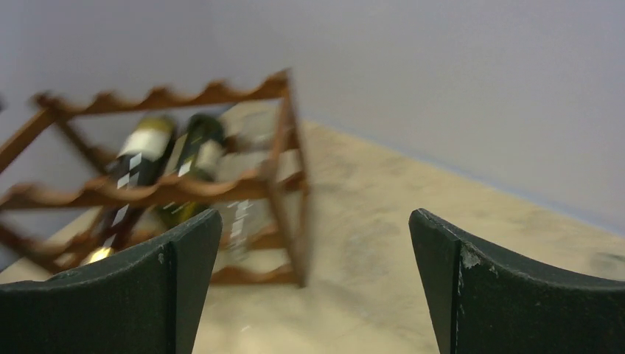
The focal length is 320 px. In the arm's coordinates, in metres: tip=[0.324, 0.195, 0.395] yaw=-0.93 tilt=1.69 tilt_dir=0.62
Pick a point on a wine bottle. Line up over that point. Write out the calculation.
Wine bottle: pixel (194, 160)
Spot straight below the gripper: below the picture
Error right in the picture ~ -0.207 m
Error up in the picture ~ 0.271 m
Picture right, in the arm's axes = (cos(yaw), sin(yaw)) = (cos(-0.93), sin(-0.93)) = (0.598, -0.802)
Picture up, in the arm's axes = (-sin(yaw), cos(yaw)) = (0.802, 0.598)
Move = error right * picture right + error up * picture up = -0.207 * (0.598, -0.802) + 0.271 * (0.802, 0.598) = (0.094, 0.328) m
New position = tip + move = (0.324, 0.195) + (0.094, 0.328) = (0.418, 0.523) m
Length of the move = sqrt(0.094**2 + 0.328**2) = 0.341 m
Lined up already (within 0.02 m)? 0.341 >= 0.02, so no
